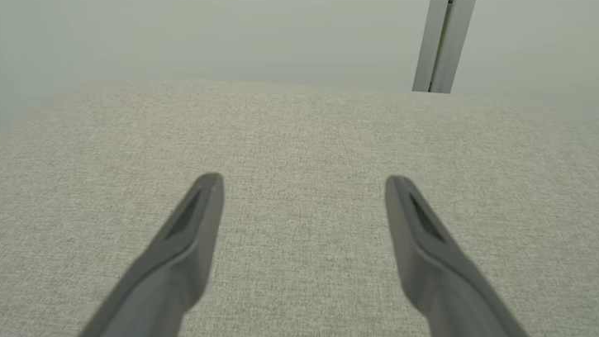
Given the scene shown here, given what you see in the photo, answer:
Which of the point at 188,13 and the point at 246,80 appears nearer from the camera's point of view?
the point at 188,13

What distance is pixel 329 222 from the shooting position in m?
0.275

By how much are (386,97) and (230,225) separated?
0.279 metres

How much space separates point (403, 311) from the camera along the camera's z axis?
0.734ft

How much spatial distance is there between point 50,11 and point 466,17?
799mm

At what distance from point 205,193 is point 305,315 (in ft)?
0.486

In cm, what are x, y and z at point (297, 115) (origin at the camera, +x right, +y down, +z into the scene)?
(-0.2, -5.5, 40.7)

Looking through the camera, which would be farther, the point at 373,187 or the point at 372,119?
the point at 372,119

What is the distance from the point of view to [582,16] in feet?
2.346

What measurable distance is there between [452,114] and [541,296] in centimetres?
23.7

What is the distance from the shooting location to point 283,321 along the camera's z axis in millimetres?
216

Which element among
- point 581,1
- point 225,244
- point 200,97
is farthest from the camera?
point 581,1

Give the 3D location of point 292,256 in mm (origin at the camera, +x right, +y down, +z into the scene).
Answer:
(-5, 55, 251)

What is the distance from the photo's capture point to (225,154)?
13.38 inches

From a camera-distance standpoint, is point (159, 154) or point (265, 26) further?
point (265, 26)

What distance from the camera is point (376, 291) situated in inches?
9.19

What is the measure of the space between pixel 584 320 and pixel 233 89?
38.8cm

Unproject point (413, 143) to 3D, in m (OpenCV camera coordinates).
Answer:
(0.103, -0.023, 0.366)

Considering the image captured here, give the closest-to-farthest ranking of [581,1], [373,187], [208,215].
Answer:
[208,215]
[373,187]
[581,1]

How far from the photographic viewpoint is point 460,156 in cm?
34.9

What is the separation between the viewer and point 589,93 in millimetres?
789

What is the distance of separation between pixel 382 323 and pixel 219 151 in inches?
7.74

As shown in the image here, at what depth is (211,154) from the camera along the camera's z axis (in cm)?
34.0
